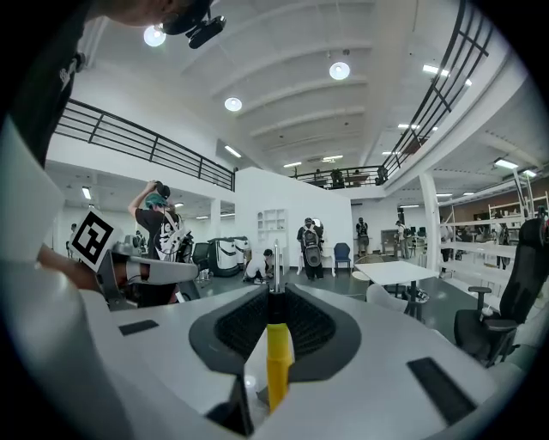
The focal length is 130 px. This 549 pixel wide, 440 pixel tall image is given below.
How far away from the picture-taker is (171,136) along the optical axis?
9.067 ft

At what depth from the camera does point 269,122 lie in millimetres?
5012

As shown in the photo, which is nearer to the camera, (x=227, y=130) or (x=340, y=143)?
(x=227, y=130)

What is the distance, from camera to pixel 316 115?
180.15 inches

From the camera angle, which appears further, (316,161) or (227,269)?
(316,161)

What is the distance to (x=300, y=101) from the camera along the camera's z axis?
4.031 metres

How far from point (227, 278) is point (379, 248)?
5.672m

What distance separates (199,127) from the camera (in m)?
3.645

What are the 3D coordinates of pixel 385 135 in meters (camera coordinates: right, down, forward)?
(4.542, -3.579, 3.873)

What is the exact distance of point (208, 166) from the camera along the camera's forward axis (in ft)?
12.584

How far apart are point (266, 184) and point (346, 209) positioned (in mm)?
2646

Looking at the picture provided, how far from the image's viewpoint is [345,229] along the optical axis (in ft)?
11.102

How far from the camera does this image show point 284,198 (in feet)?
13.151

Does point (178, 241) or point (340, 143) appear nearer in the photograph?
point (178, 241)

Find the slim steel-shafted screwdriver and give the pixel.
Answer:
(276, 361)

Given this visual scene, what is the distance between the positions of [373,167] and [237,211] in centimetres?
579.0

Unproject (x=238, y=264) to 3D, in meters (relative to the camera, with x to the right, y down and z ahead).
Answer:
(-1.186, 1.351, 3.854)

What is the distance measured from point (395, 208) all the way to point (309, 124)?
5295mm
